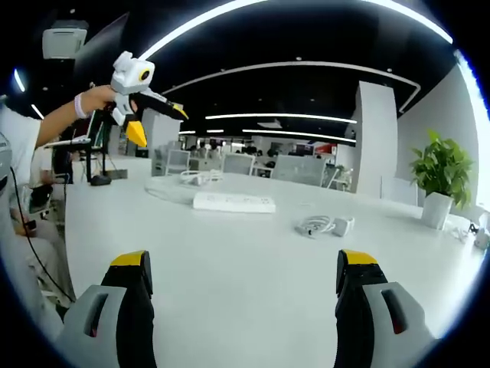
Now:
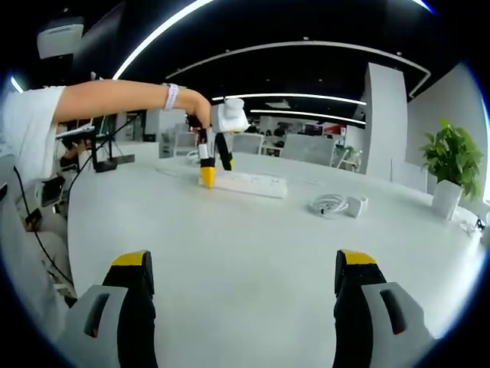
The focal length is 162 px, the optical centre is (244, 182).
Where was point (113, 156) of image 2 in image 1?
[106, 169]
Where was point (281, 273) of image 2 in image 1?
[269, 287]
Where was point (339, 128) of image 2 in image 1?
[330, 147]
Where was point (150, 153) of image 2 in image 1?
[143, 169]
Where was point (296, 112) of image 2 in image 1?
[288, 132]
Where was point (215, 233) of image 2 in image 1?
[207, 250]
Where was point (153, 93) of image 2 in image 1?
moved
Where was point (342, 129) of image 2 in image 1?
[333, 148]
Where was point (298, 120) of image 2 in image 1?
[289, 140]
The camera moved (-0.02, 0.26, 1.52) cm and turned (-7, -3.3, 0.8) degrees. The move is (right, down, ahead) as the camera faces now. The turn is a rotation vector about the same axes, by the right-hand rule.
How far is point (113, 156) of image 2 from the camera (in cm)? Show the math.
Match in image 1: (106, 169)
Lens distortion: too large to triangulate
Depth by eye ≈ 144.5 cm
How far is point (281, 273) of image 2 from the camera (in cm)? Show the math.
Match in image 1: (269, 287)
Lens distortion: too large to triangulate
Depth by eye ≈ 13.4 cm
